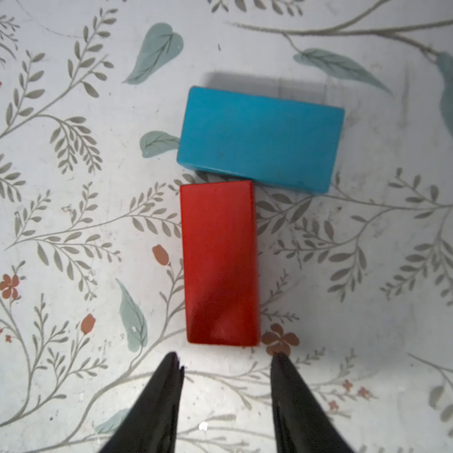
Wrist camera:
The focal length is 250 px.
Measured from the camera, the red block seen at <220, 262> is 9.6 centimeters away.
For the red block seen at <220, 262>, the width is 2.9 centimeters.
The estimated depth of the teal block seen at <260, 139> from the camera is 9.6 centimeters.
